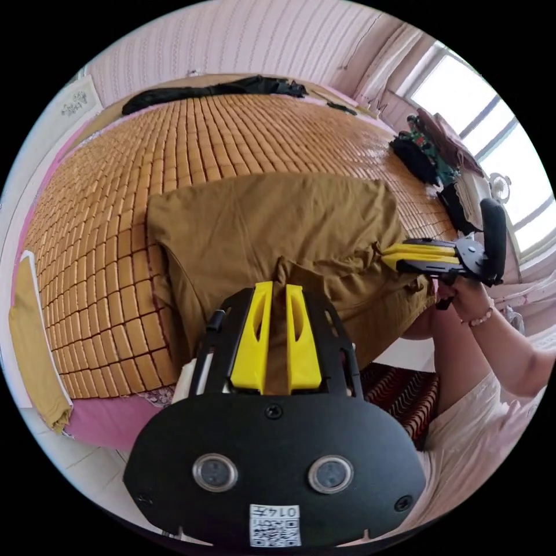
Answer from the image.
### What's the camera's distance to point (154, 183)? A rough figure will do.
approximately 211 mm

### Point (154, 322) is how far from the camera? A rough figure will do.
approximately 164 mm

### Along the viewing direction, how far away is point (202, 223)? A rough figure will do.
approximately 200 mm

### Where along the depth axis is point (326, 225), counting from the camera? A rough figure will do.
approximately 258 mm

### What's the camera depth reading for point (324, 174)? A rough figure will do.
approximately 274 mm

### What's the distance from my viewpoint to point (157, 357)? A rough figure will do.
approximately 154 mm

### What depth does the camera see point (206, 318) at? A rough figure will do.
approximately 170 mm

